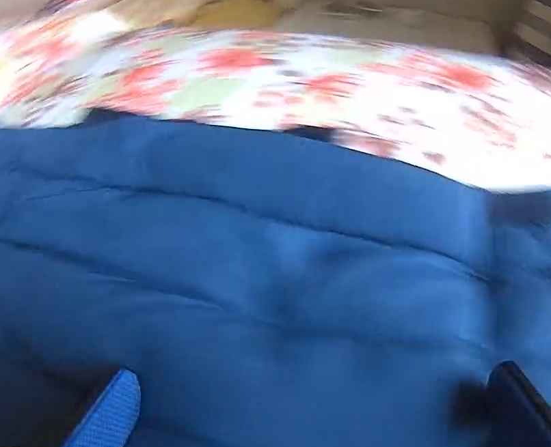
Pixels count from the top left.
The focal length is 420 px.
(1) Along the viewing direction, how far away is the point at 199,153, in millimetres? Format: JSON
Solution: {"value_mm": 192}
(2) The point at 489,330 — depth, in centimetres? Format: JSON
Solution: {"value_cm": 12.8}
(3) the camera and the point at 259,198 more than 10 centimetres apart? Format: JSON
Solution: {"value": true}
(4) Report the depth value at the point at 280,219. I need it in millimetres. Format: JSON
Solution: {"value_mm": 169}
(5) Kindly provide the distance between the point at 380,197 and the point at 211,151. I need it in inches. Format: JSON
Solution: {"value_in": 3.1}
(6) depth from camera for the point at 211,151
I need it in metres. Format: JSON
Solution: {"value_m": 0.191}
